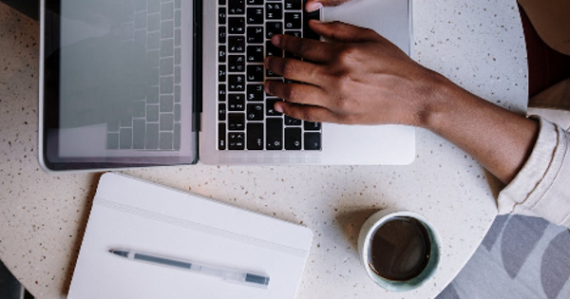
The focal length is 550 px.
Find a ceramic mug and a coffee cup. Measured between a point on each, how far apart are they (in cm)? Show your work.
Ceramic mug: at (367, 249), depth ≈ 50.8 cm
Coffee cup: at (399, 250), depth ≈ 51.2 cm
Gap across the image ≈ 3.1 cm
Depth gap = 51.2 - 50.8 = 0.4 cm
Straight-line distance = sqrt(gap across the image^2 + depth gap^2) = sqrt(3.1^2 + 0.4^2) = 3.1 cm
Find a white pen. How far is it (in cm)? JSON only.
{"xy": [197, 268], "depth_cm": 53.6}
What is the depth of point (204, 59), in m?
0.52
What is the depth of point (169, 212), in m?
0.54
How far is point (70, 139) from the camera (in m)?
0.45
